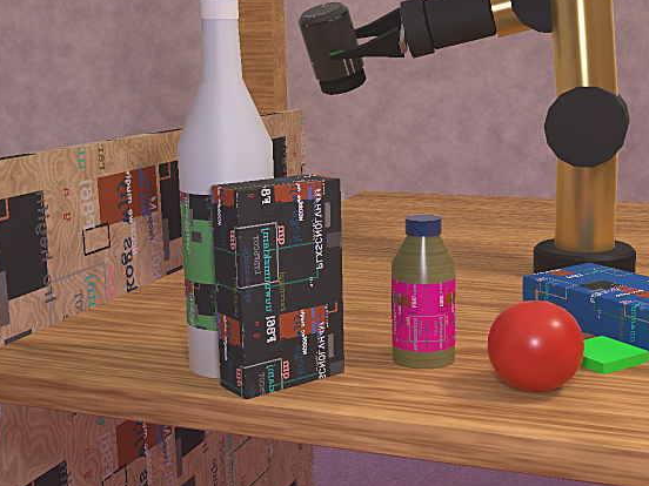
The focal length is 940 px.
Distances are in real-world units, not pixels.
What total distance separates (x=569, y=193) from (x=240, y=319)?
47.0 centimetres

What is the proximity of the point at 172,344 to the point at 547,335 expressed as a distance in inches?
13.73

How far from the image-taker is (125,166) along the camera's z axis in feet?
4.059

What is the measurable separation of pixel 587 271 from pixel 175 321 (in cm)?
41.0

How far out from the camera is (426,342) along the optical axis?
2.511 ft

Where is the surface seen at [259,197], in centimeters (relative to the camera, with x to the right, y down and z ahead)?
(-4.8, -3.3, 69.5)

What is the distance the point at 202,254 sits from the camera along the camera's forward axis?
0.747m

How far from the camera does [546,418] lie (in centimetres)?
66.1

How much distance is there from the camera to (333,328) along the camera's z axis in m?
0.754

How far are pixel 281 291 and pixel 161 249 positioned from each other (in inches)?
25.24

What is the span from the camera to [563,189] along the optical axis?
3.362 feet

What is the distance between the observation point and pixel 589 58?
3.214 feet

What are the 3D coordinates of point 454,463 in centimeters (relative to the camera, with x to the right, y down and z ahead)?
(9.2, 15.6, 66.0)

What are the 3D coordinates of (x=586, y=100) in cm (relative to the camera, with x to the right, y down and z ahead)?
(27.5, -15.1, 97.6)

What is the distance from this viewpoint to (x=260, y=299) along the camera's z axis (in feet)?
2.328

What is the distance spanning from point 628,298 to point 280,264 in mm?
324

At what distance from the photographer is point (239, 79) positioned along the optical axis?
0.745 m

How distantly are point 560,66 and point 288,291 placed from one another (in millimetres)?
457
